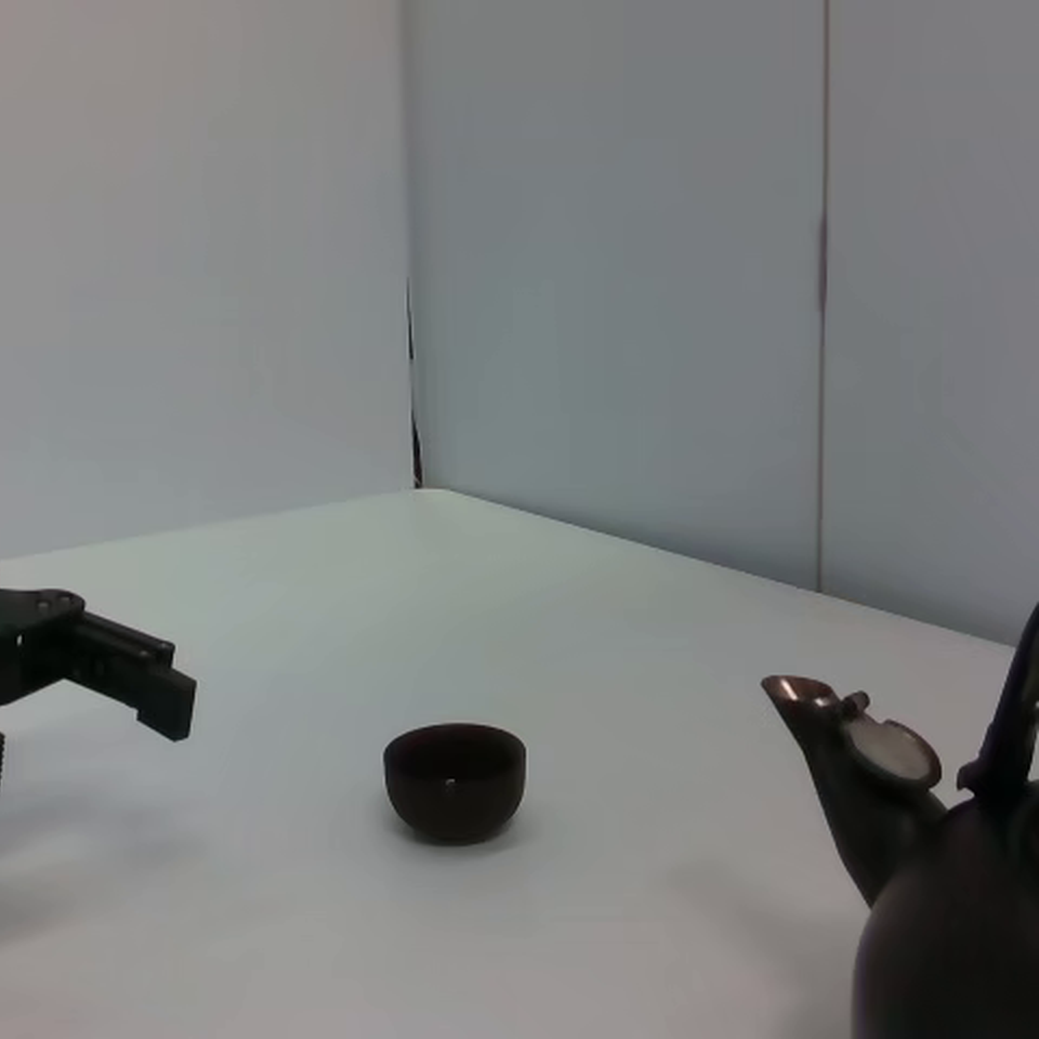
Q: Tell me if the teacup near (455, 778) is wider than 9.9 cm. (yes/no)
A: no
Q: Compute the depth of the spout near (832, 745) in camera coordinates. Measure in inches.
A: 12.7 in
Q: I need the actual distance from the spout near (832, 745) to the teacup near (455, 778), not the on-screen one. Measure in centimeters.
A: 17.8 cm
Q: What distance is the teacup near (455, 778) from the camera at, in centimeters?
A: 47.7 cm
